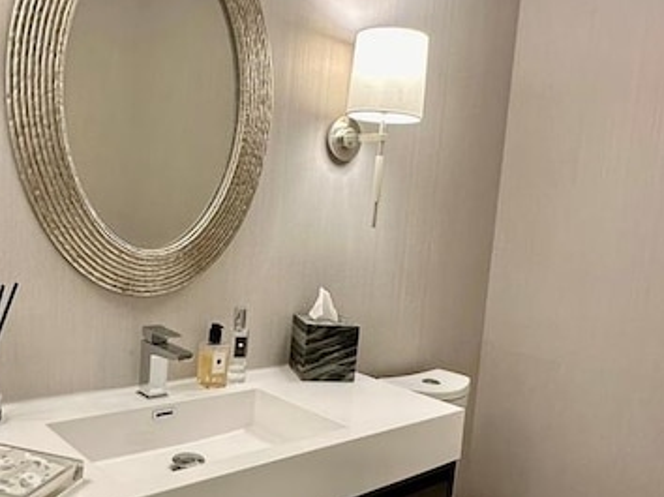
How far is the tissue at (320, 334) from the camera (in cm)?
185.0
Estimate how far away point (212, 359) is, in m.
1.680
